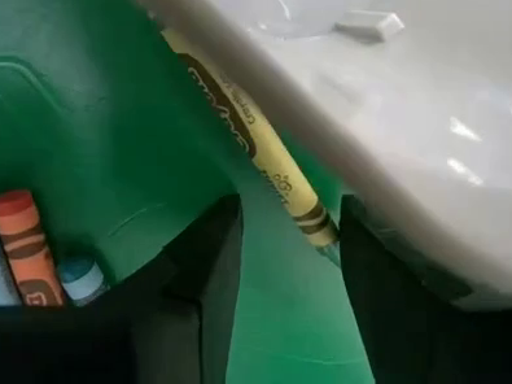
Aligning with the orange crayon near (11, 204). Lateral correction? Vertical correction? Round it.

Left: 3 inches / up: 0 inches

